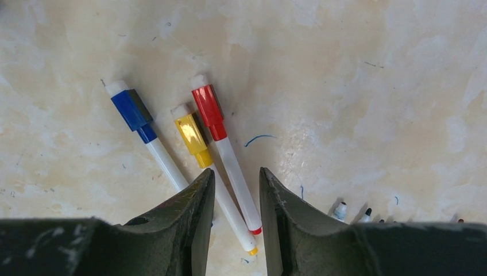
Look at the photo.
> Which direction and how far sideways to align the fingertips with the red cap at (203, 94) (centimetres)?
Left 1.9 cm
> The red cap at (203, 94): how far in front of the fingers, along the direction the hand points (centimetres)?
3.3 cm
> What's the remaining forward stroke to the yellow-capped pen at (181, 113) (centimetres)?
3.4 cm
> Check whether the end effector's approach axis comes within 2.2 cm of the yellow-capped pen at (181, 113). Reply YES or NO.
NO
